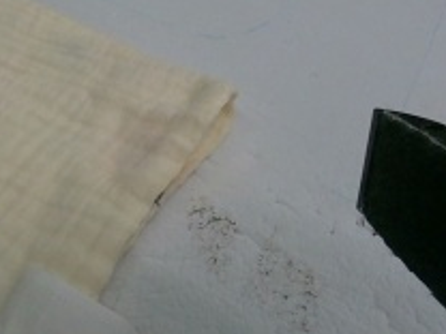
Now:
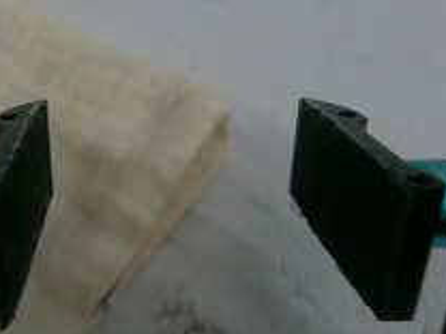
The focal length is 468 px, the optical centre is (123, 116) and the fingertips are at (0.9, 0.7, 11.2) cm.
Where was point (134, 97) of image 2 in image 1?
[176, 87]
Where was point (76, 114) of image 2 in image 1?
[139, 95]
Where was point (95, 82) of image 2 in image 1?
[151, 77]
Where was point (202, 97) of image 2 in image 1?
[220, 83]
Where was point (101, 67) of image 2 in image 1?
[154, 69]
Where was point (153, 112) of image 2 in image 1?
[189, 95]
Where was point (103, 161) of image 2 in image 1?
[160, 119]
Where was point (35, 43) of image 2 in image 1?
[108, 56]
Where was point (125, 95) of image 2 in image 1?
[171, 85]
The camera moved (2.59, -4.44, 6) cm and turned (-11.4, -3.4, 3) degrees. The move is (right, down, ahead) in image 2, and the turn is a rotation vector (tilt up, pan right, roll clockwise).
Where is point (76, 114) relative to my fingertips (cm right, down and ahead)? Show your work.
In image 1: (139, 95)
Lens distortion: small
Without the rotation = (139, 95) rotated by (11.4, 3.4, -3) degrees = (164, -2)
Parallax in y = -2 - 114 = -116 px
Pixels from centre = -2 - 116 = -118 px
Depth = (focal length × move down - pixels from centre × move ahead) / parallax = (468 × (-4.44) - (-118) × 6) / (-116) = (-2077.92 - (-708)) / (-116) = -1369.92 / (-116) = 11.8 cm
Right of the camera = (x - centre x) × depth / focal length = (76 - 123) × 11.8 / 468 = -1.2 cm
Down from the camera = (y - centre y) × depth / focal length = (114 - 116) × 11.8 / 468 = -0.1 cm
Offset = (right, down, depth) - fingertips = (-1.2, -0.1, 11.8) - (0.9, 0.7, 11.2) = (-2.1, -0.8, 0.6) cm
Would the fingertips close on that exact spot? maybe
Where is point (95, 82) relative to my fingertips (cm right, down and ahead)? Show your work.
In image 1: (151, 77)
Lens distortion: small
Without the rotation = (151, 77) rotated by (11.4, 3.4, -3) degrees = (176, -22)
Parallax in y = -22 - 82 = -104 px
Pixels from centre = -22 - 116 = -138 px
Depth = (focal length × move down - pixels from centre × move ahead) / parallax = (468 × (-4.44) - (-138) × 6) / (-104) = (-2077.92 - (-828)) / (-104) = -1249.92 / (-104) = 12.0 cm
Right of the camera = (x - centre x) × depth / focal length = (95 - 123) × 12.0 / 468 = -0.7 cm
Down from the camera = (y - centre y) × depth / focal length = (82 - 116) × 12.0 / 468 = -0.9 cm
Offset = (right, down, depth) - fingertips = (-0.7, -0.9, 12.0) - (0.9, 0.7, 11.2) = (-1.6, -1.6, 0.8) cm
Would the fingertips close on that exact spot? maybe
